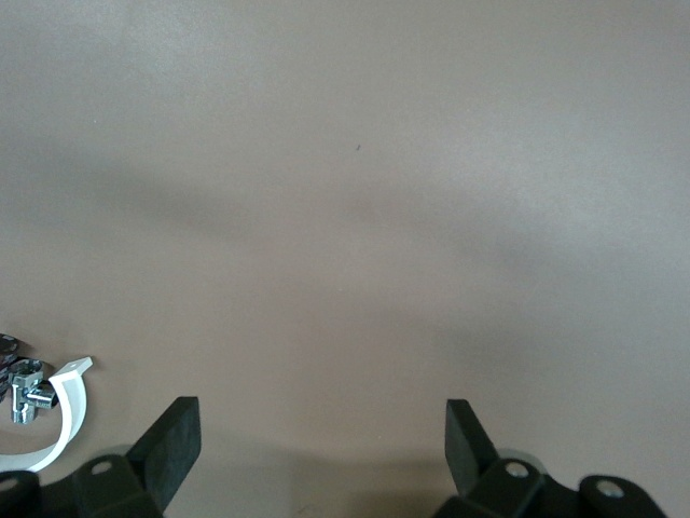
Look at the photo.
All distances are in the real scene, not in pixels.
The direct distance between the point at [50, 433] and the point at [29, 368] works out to 7.8 centimetres.
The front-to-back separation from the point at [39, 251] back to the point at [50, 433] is 5.4 centimetres.
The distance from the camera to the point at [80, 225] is 34.4 centimetres.
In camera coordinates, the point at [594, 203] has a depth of 36.5 centimetres.
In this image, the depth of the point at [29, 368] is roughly 37.1 centimetres.
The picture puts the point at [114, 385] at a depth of 39.3 centimetres.
